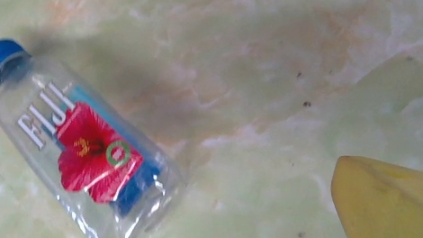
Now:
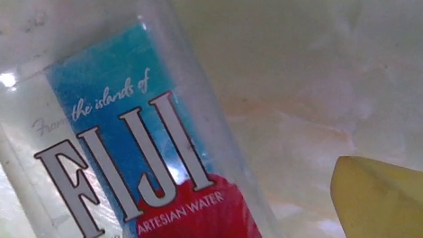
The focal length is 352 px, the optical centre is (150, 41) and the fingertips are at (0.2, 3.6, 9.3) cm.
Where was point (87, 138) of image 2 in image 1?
[30, 108]
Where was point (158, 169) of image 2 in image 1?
[57, 109]
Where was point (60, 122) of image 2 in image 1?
[21, 107]
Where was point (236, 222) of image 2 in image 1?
[88, 116]
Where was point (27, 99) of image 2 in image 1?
[8, 106]
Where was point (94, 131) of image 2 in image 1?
[32, 105]
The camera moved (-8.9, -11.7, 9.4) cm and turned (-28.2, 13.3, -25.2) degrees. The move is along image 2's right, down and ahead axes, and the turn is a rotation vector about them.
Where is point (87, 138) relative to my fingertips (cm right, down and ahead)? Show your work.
In image 1: (30, 108)
Lens distortion: small
With the camera's turn undone = (30, 108) rotated by (28.2, -13.3, 25.2) degrees = (-62, -159)
Parallax in y = -159 − 138 = -297 px
Pixels from centre = -159 − 41 = -200 px
Depth = (focal length × move down − pixels from centre × move ahead) ÷ parallax = (352 × (-11.7) − (-200) × 9.4) ÷ (-297) = (-4118.4 − (-1880)) ÷ (-297) = -2238.4 ÷ (-297) = 7.5 cm
Right of the camera = (x − centre x) × depth ÷ focal length = (87 − 150) × 7.5 ÷ 352 = -1.3 cm
Down from the camera = (y − centre y) × depth ÷ focal length = (138 − 41) × 7.5 ÷ 352 = 2.1 cm
From the fingertips = (right, down, depth) − fingertips = (-1.3, 2.1, 7.5) − (0.2, 3.6, 9.3) = (-1.5, -1.5, -1.8) cm
Between the fingers? no
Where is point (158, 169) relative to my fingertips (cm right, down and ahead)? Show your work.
In image 1: (57, 109)
Lens distortion: small
With the camera's turn undone = (57, 109) rotated by (28.2, -13.3, 25.2) degrees = (-28, -141)
Parallax in y = -141 − 169 = -310 px
Pixels from centre = -141 − 41 = -182 px
Depth = (focal length × move down − pixels from centre × move ahead) ÷ parallax = (352 × (-11.7) − (-182) × 9.4) ÷ (-310) = (-4118.4 − (-1710.8)) ÷ (-310) = -2407.6 ÷ (-310) = 7.8 cm
Right of the camera = (x − centre x) × depth ÷ focal length = (158 − 150) × 7.8 ÷ 352 = 0.2 cm
Down from the camera = (y − centre y) × depth ÷ focal length = (169 − 41) × 7.8 ÷ 352 = 2.8 cm
From the fingertips = (right, down, depth) − fingertips = (0.2, 2.8, 7.8) − (0.2, 3.6, 9.3) = (0.0, -0.8, -1.5) cm
Between the fingers? maybe
